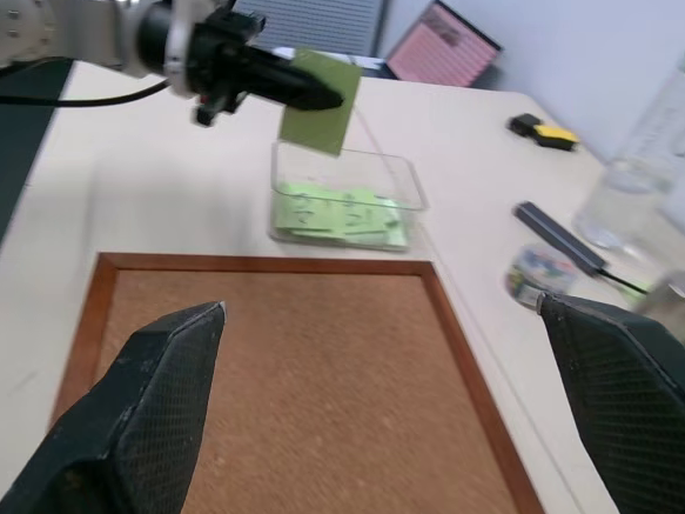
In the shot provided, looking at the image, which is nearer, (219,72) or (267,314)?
(219,72)

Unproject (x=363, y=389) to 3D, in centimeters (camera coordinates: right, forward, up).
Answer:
(1.5, 32.3, -9.3)

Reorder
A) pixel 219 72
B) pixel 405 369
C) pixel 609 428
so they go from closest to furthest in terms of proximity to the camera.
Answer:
pixel 609 428 → pixel 219 72 → pixel 405 369

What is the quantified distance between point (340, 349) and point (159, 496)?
0.283 m

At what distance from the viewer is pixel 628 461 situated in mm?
71

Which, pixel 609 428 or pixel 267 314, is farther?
pixel 267 314

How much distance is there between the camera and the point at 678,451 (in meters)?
0.061

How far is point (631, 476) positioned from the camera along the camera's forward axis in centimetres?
7.1

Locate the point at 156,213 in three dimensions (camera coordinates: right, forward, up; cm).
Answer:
(-16.9, 42.1, 4.0)

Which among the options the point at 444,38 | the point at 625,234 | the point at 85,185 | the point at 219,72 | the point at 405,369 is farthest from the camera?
the point at 444,38

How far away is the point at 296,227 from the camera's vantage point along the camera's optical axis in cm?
43.7

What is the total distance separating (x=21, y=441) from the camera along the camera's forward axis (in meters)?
0.248

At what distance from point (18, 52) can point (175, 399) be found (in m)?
0.320

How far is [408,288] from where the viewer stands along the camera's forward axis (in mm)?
413

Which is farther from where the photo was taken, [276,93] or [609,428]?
[276,93]

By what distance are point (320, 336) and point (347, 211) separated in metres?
0.138

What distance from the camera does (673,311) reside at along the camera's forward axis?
0.391 m

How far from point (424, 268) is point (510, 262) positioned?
0.115m

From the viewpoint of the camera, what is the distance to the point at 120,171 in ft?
1.508

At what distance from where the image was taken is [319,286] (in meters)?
0.392

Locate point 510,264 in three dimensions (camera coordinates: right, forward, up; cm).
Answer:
(17.7, 48.7, -0.8)

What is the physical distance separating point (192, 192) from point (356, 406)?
270mm
